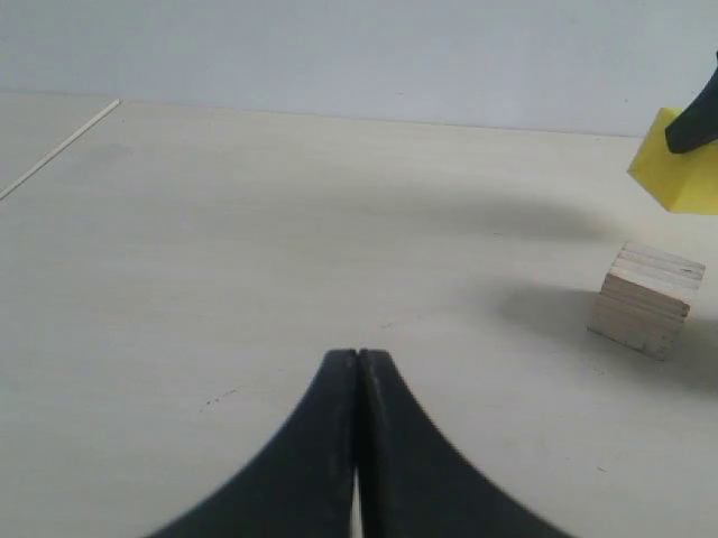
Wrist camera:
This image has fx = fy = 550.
The camera sees the spot at pixel <503, 386> at a depth of 13.4 inches.
Relative to the camera, the spot at pixel <28, 222> sits at a depth of 18.4 inches.
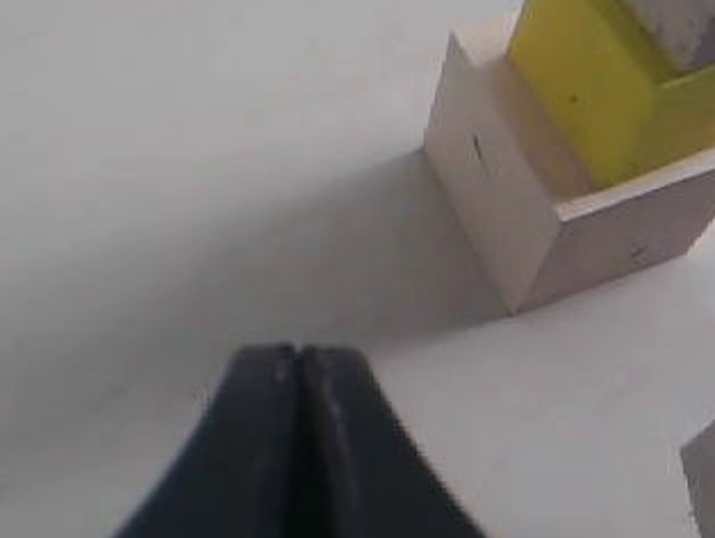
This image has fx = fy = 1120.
The camera sees the spot at pixel <666, 327> at a depth of 17.1 inches.
Relative to the camera, the spot at pixel <463, 235> sits at a depth of 17.5 inches.
